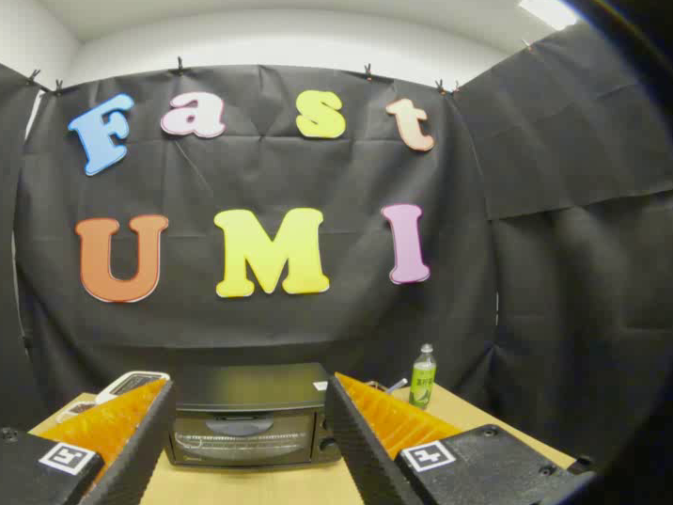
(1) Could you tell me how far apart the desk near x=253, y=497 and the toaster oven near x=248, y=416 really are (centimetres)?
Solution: Roughly 18.5 centimetres in a straight line.
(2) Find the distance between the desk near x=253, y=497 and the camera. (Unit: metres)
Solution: About 0.341 metres.
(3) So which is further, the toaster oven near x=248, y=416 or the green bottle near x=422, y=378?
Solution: Farther: the green bottle
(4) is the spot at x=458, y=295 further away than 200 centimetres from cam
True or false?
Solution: false
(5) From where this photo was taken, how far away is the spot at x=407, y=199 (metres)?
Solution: The camera is 1.117 metres from the spot at x=407, y=199.
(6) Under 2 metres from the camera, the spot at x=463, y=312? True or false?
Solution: true
